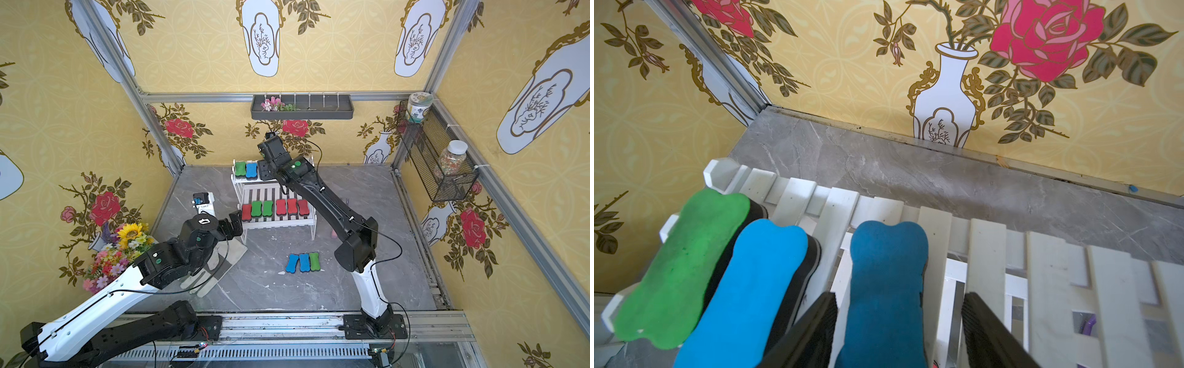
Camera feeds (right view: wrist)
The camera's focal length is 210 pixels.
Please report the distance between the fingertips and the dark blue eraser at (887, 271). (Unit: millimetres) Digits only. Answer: 14
